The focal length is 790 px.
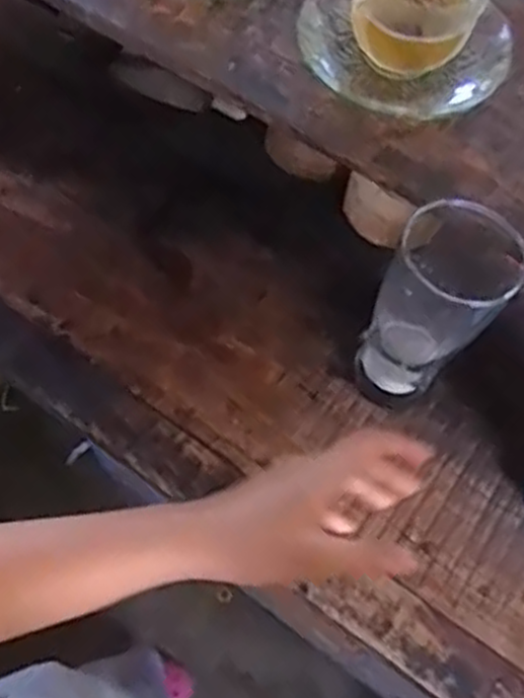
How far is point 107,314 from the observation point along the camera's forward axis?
586 millimetres

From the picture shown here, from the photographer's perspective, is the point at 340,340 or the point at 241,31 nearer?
the point at 241,31

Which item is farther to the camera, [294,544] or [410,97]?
[410,97]

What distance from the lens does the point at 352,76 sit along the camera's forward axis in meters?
0.520

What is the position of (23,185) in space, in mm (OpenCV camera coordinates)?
(-199, -136, 637)

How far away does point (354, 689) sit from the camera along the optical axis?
1.308 metres

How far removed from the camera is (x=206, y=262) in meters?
0.631

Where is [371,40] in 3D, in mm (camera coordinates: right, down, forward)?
(69, -198, 501)

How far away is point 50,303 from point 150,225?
0.349 feet

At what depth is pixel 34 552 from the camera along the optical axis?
1.261ft

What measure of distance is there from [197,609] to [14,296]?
0.870 metres

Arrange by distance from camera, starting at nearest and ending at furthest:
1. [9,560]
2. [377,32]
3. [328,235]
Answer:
[9,560] → [377,32] → [328,235]

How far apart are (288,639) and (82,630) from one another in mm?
342

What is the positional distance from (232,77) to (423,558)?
34.2 cm

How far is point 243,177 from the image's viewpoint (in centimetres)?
66.7

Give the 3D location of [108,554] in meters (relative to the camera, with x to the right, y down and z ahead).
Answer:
(-0.077, 0.102, 0.394)

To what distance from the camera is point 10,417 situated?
4.510 ft

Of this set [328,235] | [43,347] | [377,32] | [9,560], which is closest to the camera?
[9,560]

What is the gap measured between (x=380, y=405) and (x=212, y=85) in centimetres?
25.6

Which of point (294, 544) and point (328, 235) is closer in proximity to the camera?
point (294, 544)

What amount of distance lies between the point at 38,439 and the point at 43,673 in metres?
0.779

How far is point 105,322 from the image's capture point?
0.584 meters

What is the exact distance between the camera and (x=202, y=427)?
0.557 m
